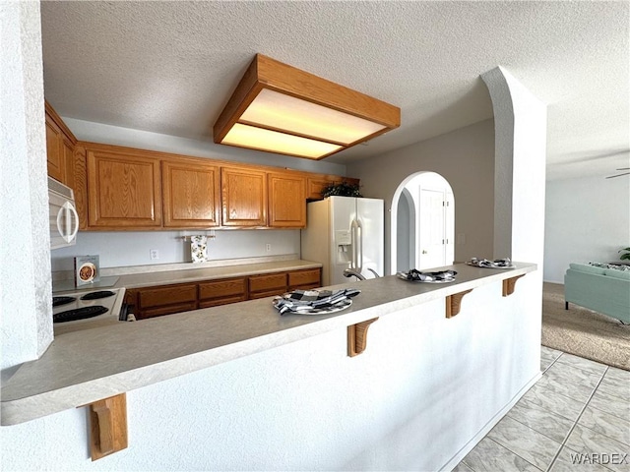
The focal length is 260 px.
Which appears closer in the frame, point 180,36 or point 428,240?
point 180,36

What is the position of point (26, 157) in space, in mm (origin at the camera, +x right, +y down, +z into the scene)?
(-630, -171, 569)

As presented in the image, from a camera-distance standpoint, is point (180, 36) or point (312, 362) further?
point (180, 36)

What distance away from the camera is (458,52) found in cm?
166

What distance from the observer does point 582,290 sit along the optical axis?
12.2 ft

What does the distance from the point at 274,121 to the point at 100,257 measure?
7.44 feet

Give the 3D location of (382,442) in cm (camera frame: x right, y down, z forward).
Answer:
(31, 95, 120)

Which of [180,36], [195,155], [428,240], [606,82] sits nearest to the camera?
[180,36]

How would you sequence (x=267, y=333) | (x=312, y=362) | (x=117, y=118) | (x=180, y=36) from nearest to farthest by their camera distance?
(x=267, y=333)
(x=312, y=362)
(x=180, y=36)
(x=117, y=118)

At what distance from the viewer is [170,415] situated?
2.28 feet

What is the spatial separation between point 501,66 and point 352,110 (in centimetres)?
105

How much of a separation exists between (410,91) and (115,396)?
2.50 meters

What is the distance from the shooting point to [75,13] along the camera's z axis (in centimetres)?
130

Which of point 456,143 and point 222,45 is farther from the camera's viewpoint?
point 456,143

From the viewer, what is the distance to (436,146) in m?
3.12

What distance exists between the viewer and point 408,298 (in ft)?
3.41

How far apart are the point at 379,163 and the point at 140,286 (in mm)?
3338

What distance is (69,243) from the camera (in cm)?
164

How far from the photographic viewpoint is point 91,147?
7.82ft

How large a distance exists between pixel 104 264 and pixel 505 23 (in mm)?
3763

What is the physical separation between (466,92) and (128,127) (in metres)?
3.29

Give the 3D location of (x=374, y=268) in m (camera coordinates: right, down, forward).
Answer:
(0.82, 0.45, 3.59)

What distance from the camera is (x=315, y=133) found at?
2439mm
